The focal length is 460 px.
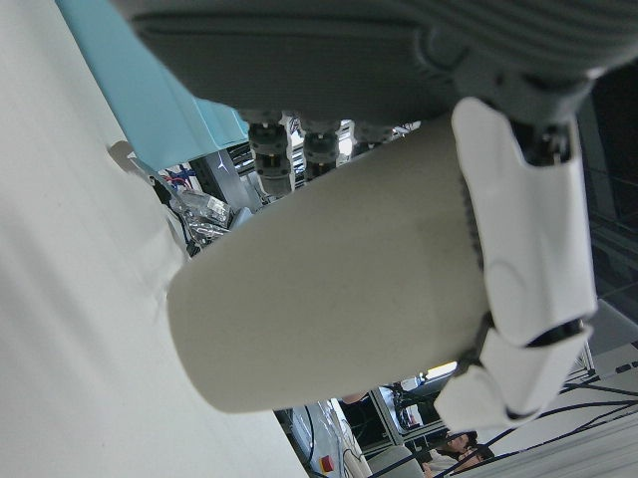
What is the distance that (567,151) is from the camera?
0.234 ft

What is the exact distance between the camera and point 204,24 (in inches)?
2.91

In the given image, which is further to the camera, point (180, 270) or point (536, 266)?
point (180, 270)

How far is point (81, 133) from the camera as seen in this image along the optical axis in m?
0.414

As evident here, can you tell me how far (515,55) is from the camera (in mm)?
61

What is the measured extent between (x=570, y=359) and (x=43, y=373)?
28.6cm

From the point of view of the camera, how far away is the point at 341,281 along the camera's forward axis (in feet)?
0.345

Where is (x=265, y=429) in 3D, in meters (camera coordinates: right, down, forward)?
(-0.067, 0.235, 0.560)

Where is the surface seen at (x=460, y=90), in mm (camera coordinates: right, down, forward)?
(23, -24, 76)

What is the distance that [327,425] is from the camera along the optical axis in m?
1.045

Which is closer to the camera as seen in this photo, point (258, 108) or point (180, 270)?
point (258, 108)

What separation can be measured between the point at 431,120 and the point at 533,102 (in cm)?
4.0

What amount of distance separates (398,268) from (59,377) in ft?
0.865

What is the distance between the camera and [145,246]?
1.465 feet

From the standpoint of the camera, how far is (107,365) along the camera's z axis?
32.7cm

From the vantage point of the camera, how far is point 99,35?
47.4cm

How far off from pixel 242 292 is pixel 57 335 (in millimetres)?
236

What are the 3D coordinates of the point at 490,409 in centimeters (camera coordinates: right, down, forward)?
(3.7, 3.7, 10.0)

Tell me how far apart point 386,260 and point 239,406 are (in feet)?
0.201

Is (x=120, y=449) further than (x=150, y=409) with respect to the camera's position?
No

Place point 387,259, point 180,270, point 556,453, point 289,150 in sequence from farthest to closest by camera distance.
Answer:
point 556,453, point 289,150, point 180,270, point 387,259

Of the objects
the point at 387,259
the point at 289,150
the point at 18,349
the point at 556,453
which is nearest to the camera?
the point at 387,259

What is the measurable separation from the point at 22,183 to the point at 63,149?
7.3 centimetres
